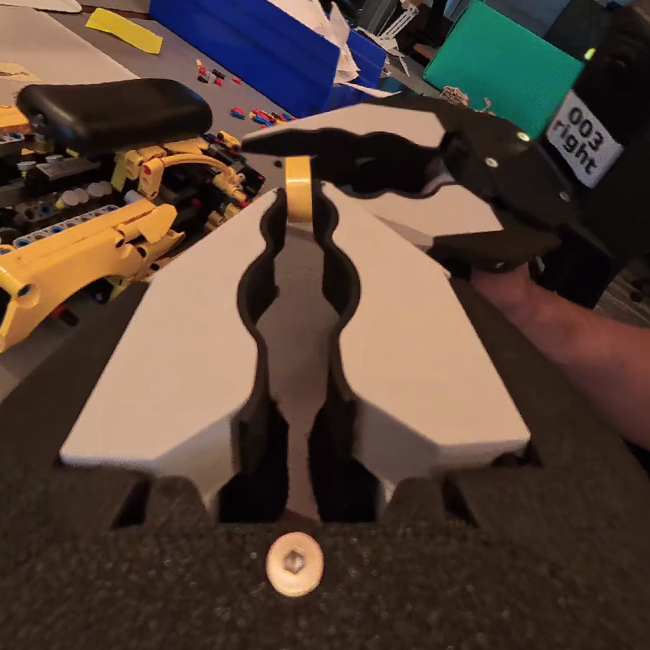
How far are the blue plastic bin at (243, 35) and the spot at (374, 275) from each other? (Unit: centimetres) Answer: 56.3 cm
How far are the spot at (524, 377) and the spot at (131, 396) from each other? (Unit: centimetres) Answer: 6.1 cm
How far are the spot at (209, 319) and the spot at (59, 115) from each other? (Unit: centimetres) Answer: 15.3 cm
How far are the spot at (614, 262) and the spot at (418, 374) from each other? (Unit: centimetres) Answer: 119.6 cm
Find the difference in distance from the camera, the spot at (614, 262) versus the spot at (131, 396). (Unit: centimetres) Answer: 100.8 cm
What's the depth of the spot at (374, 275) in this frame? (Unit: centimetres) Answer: 9.7 cm
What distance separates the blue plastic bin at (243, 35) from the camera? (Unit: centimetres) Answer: 52.4 cm
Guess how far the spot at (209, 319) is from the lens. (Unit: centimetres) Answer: 8.6 cm
